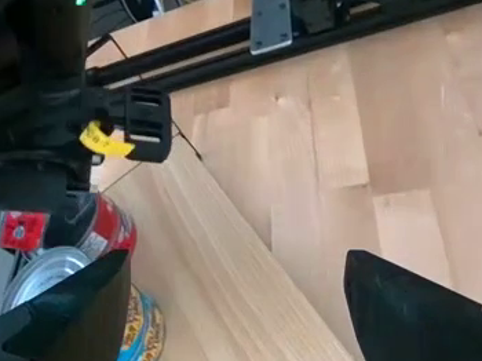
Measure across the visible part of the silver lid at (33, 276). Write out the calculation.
True span ~ 6.1 cm
Edges: (6, 293), (79, 250)
Span in the image = sqrt((79 - 6)**2 + (293 - 250)**2) = 85 px
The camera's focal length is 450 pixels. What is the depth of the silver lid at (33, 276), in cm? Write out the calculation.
Depth = focal length * true span / span in the image = 450 * 6.1 / 85 = 32.3 cm
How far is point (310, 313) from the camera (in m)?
0.322
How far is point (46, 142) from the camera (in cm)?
23.8
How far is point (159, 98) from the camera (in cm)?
30.2
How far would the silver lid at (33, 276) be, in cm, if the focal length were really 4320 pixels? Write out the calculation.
Depth = focal length * true span / span in the image = 4320 * 6.1 / 85 = 310.0 cm
